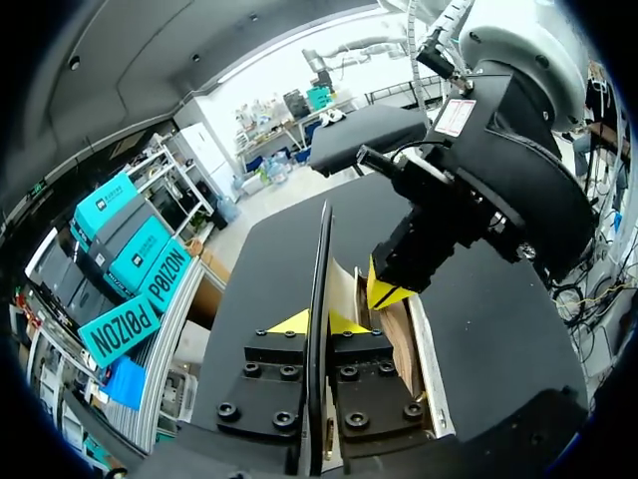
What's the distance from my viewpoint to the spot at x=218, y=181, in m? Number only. 3.783
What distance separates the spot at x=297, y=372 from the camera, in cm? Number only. 6.5
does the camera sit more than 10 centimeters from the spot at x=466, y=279 Yes
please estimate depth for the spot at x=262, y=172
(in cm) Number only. 395.1
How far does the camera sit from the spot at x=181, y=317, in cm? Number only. 70.6
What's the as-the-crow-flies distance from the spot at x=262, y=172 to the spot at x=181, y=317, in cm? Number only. 367.4
